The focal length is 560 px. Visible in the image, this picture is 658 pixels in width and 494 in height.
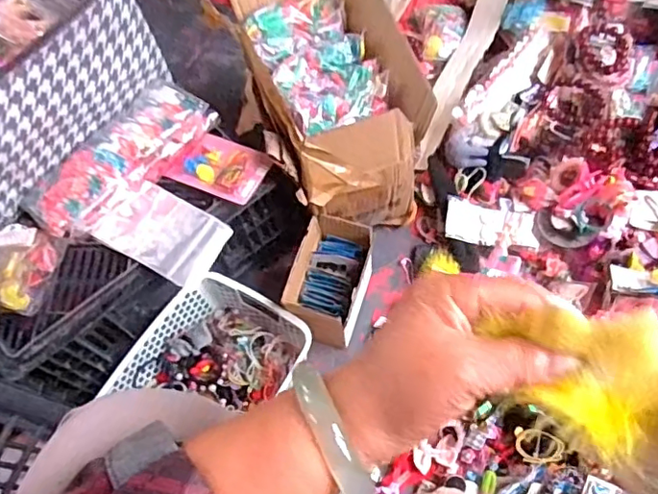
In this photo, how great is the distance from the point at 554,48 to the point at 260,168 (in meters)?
0.530

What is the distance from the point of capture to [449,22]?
3.436 feet

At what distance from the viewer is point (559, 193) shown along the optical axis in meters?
0.846

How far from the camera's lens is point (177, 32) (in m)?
1.123

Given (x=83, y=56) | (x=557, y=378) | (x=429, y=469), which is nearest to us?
(x=557, y=378)

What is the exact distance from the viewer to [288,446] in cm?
23.6

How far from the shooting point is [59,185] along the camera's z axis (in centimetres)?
70.1

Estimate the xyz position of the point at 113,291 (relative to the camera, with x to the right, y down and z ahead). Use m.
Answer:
(-0.246, 0.058, 0.692)

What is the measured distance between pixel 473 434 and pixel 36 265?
1.868 feet

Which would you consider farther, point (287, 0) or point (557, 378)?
point (287, 0)

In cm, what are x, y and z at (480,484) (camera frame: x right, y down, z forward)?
(20.2, 31.5, 68.8)

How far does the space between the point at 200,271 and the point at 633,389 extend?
0.610 metres

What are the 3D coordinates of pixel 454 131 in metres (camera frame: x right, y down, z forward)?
(0.204, -0.177, 0.900)

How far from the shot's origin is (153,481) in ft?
0.777

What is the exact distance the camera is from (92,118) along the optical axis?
725 millimetres

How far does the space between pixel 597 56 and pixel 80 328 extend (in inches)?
31.69

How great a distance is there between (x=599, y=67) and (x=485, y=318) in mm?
762

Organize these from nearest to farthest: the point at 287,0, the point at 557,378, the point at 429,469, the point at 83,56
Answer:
1. the point at 557,378
2. the point at 83,56
3. the point at 429,469
4. the point at 287,0

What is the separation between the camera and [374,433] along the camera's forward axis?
9.33 inches

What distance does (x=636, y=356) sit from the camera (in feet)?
0.716

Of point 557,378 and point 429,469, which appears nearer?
point 557,378

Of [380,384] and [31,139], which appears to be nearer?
[380,384]

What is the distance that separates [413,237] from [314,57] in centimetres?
30.5
